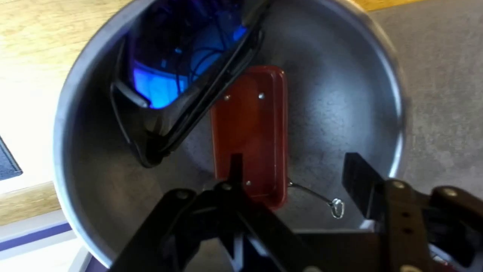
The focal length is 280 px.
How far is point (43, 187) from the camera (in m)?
1.079
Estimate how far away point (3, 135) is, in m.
0.976
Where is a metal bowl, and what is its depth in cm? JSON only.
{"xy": [331, 95], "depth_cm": 20.3}
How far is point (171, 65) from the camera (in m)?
0.129
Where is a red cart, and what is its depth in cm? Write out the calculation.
Position in the image: (246, 132)
Edge pixels: (212, 138), (286, 137)
Apparent size = √((286 − 212)² + (138 − 137)²) = 74 px
True size ≈ 5.4 cm
Depth = focal length × true size ÷ apparent size = 280 × 5.4 ÷ 74 = 20.4 cm
